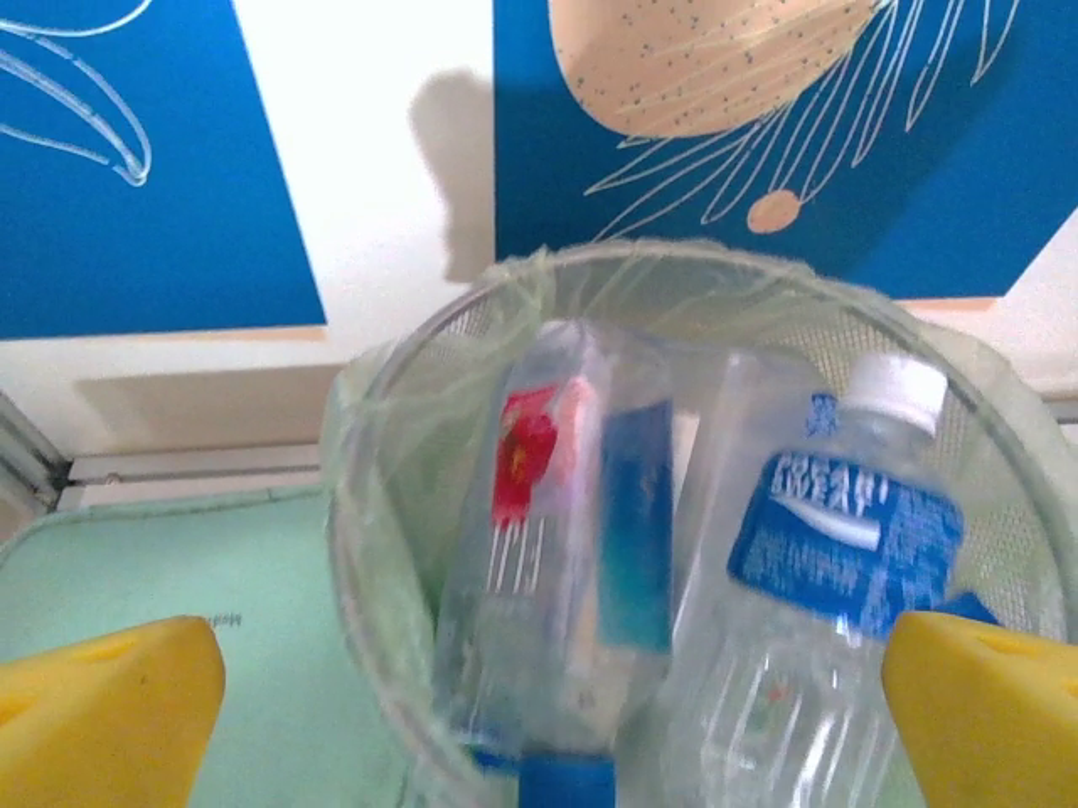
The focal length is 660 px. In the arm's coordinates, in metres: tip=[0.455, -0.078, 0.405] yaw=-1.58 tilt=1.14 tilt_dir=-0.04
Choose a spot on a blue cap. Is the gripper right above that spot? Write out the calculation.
Blue cap: at (566, 781)
Spot straight below the gripper: (525, 799)
Error right in the picture ≈ 0.012 m
Error up in the picture ≈ 0.004 m
Picture right, in the arm's axes = (cos(yaw), sin(yaw)) = (cos(-1.58), sin(-1.58)) = (-0.009, -1.000)
Picture up, in the arm's axes = (-sin(yaw), cos(yaw)) = (1.000, -0.009)
Move = error right × picture right + error up × picture up = 0.012 × (-0.009, -1.000) + 0.004 × (1.000, -0.009) = (0.004, -0.012) m
Target = tip + move = (0.455, -0.078) + (0.004, -0.012) = (0.459, -0.090) m
Length of the move = √(0.004² + (-0.012)²) = 0.013 m
Lined up (within 0.02 m)? 0.013 < 0.02, so yes
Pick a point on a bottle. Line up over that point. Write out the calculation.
Bottle: at (848, 539)
Spot straight below the gripper: (525, 799)
Error right in the picture ≈ 0.092 m
Error up in the picture ≈ 0.059 m
Picture right, in the arm's axes = (cos(yaw), sin(yaw)) = (cos(-1.58), sin(-1.58)) = (-0.009, -1.000)
Picture up, in the arm's axes = (-sin(yaw), cos(yaw)) = (1.000, -0.009)
Move = error right × picture right + error up × picture up = 0.092 × (-0.009, -1.000) + 0.059 × (1.000, -0.009) = (0.058, -0.093) m
Target = tip + move = (0.455, -0.078) + (0.058, -0.093) = (0.513, -0.171) m
Length of the move = √(0.058² + (-0.093)²) = 0.110 m
Lined up before the move (within 0.02 m)? 0.110 ≥ 0.02, so no
